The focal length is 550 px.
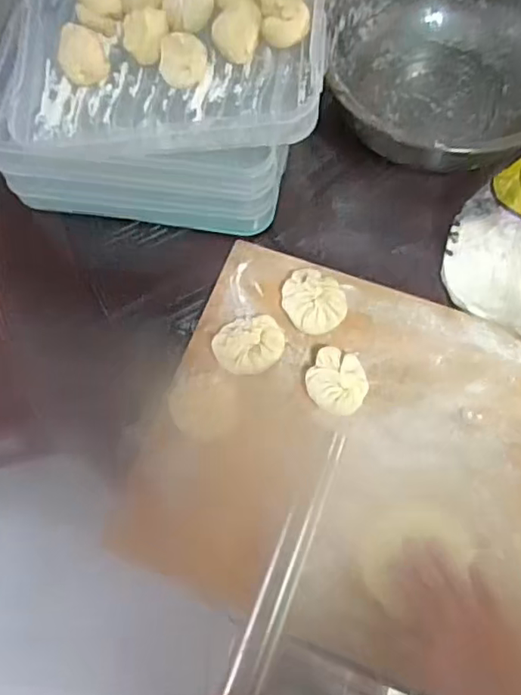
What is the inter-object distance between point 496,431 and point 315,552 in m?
0.207

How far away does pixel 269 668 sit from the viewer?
1.354 feet

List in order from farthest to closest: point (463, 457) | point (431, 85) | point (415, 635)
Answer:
point (431, 85) → point (463, 457) → point (415, 635)

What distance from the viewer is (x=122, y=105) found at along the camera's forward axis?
58.4 cm

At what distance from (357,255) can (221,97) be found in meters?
0.216

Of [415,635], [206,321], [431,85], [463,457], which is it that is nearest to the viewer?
[415,635]

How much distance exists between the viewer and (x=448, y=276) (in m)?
0.599

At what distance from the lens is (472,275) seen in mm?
587

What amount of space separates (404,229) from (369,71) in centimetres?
21.6

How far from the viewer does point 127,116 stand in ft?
1.897

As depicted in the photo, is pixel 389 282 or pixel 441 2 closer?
pixel 389 282

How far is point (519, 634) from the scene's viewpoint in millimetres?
452

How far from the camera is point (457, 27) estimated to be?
0.713 meters

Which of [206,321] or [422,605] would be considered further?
[206,321]

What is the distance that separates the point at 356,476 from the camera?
20.25 inches

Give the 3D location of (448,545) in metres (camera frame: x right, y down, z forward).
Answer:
(0.168, 0.178, 0.486)

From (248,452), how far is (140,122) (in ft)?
1.140

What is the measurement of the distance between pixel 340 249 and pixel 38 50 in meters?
0.379

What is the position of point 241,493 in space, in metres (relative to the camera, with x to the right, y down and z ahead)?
(-0.018, 0.141, 0.521)

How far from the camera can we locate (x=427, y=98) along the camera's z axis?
0.696 meters

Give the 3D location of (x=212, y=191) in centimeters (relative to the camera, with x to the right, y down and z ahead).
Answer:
(-5.1, -16.0, 59.0)

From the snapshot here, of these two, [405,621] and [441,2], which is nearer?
[405,621]

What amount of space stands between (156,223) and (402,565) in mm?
440
